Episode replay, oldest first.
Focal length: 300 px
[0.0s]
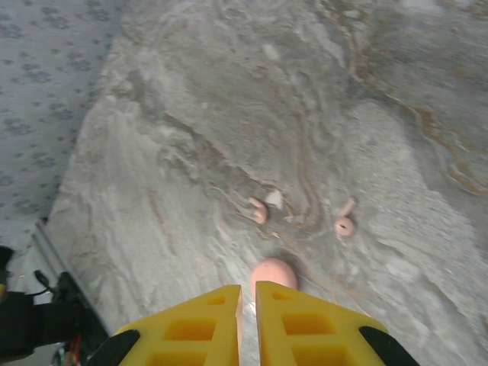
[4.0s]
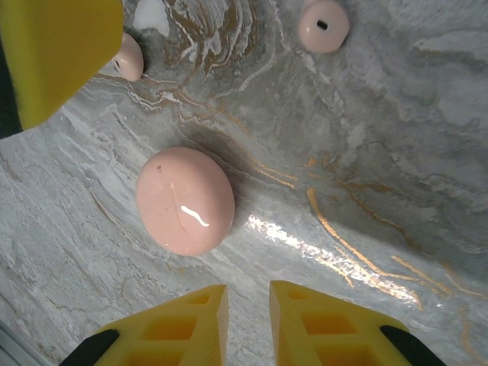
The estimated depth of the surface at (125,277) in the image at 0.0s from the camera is 0.451 m.
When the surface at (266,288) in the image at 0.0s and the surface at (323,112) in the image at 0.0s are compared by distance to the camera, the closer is the surface at (266,288) in the image at 0.0s.
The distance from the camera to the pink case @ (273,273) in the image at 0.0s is 0.278 m.
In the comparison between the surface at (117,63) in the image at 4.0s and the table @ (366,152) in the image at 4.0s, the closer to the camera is the table @ (366,152) in the image at 4.0s.
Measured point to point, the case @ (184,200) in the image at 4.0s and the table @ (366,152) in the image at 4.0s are 0.072 m apart.
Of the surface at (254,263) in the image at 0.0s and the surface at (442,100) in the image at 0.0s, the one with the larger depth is the surface at (254,263) in the image at 0.0s.
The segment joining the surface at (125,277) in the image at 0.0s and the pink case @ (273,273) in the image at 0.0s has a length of 0.278 m.
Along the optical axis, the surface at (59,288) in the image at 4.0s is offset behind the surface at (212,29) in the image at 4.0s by 0.103 m.
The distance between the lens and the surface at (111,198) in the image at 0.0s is 0.516 m.
